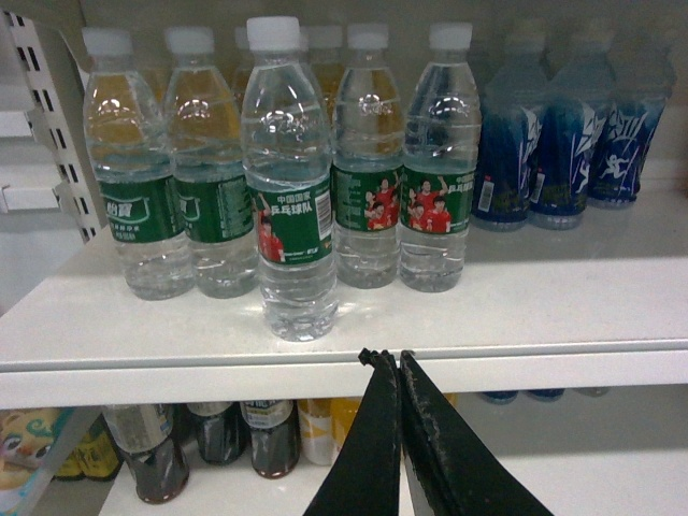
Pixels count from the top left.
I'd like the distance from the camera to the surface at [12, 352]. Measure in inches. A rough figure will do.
13 inches or so.
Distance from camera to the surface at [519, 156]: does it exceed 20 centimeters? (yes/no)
yes
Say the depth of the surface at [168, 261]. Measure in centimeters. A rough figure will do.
39 centimeters or so.
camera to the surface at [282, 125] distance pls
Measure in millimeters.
The camera is 273 millimeters from the surface at [282, 125].
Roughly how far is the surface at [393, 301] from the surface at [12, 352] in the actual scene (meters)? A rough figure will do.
The distance is about 0.32 meters.
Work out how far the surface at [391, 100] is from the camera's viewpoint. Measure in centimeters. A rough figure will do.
Depth: 34 centimeters.
